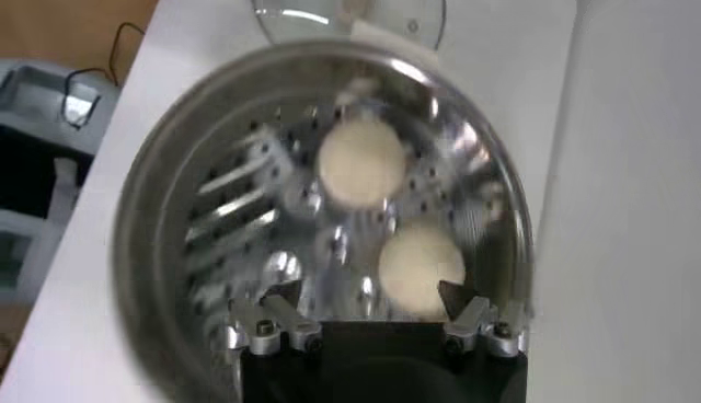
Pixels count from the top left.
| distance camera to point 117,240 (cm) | 21.9 |
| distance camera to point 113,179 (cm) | 41.6 |
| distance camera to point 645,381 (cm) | 39.5 |
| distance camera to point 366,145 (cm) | 29.2 |
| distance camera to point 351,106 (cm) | 33.1 |
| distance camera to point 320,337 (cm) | 14.8 |
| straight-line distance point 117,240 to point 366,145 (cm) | 18.5 |
